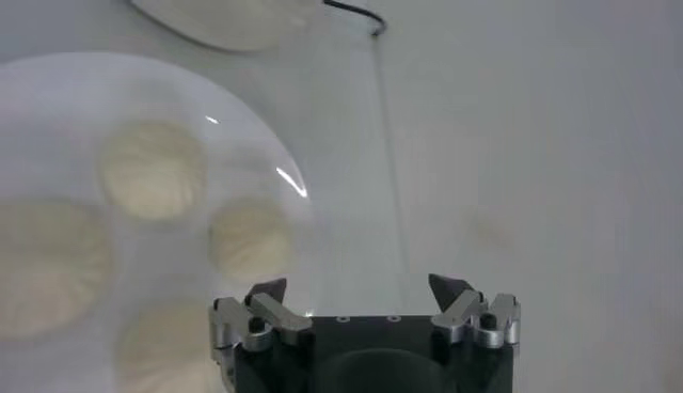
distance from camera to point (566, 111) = 0.42 meters
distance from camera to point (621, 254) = 0.38 meters
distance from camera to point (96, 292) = 0.25 meters
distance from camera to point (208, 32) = 0.35 meters
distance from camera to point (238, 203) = 0.34 meters
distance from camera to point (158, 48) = 0.32 meters
